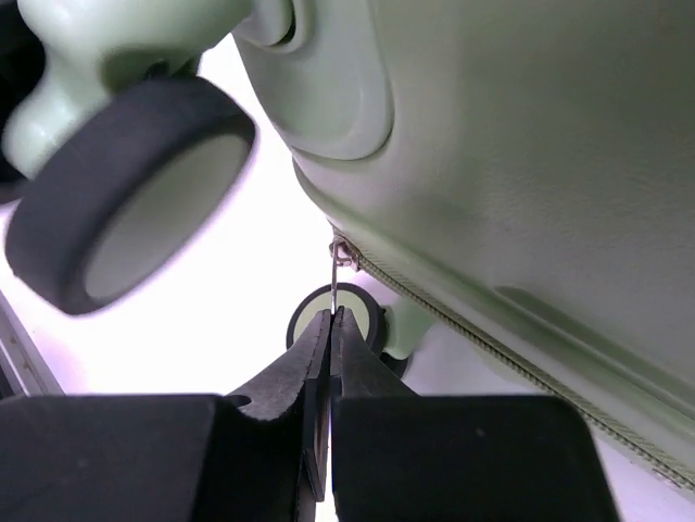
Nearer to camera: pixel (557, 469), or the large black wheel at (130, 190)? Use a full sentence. Between pixel (557, 469) and the large black wheel at (130, 190), the one more in the foreground is pixel (557, 469).
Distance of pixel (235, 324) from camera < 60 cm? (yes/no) yes
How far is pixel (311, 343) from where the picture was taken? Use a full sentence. Pixel (311, 343) lies at roughly 10.7 cm from the camera.
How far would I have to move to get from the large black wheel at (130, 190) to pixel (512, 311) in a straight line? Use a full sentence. The distance of the large black wheel at (130, 190) from pixel (512, 311) is about 9.1 cm.
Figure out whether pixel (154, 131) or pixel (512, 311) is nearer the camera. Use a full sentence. Comparing pixel (512, 311) and pixel (154, 131), the smaller distance from the camera belongs to pixel (154, 131).
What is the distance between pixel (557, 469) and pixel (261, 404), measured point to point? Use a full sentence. The Euclidean distance from pixel (557, 469) to pixel (261, 404) measures 5.1 cm.
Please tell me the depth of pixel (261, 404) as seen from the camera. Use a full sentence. The scene depth at pixel (261, 404) is 6.9 cm.
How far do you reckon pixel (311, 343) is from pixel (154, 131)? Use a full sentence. A string stretched from pixel (311, 343) to pixel (154, 131) would measure 6.2 cm.
